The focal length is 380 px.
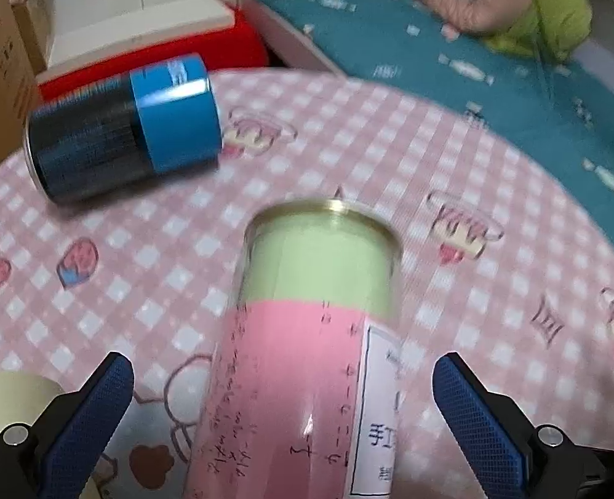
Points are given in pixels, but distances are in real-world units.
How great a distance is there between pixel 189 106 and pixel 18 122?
0.766m

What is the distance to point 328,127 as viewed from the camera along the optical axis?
0.261 m

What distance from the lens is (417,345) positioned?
177 mm

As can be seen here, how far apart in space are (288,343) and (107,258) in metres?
0.135

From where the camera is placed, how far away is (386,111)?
0.279m

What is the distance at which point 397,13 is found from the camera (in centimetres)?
109.7

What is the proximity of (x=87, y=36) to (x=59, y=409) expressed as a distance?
1.370 metres

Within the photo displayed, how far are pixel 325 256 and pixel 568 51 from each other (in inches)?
59.48

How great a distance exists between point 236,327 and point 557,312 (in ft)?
0.629

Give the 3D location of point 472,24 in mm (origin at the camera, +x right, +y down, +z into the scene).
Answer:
(567, -747, 1013)

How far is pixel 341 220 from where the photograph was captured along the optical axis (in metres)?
0.134

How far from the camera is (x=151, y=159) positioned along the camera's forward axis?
0.627 ft

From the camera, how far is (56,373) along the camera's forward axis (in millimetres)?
150

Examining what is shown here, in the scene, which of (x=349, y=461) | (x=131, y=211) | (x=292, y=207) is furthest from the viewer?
(x=131, y=211)

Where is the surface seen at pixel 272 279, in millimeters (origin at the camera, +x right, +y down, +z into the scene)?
(-11, 9, 121)

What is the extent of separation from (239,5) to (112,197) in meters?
1.409

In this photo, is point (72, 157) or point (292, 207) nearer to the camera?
point (292, 207)

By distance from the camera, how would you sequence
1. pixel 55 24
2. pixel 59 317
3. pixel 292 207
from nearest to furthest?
pixel 292 207 → pixel 59 317 → pixel 55 24

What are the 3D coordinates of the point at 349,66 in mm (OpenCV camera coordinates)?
(108, -446, 847)

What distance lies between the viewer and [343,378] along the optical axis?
0.332 feet

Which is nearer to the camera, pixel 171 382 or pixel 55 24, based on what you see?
pixel 171 382

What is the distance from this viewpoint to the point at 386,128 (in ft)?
0.876

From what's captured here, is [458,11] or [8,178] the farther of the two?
[458,11]
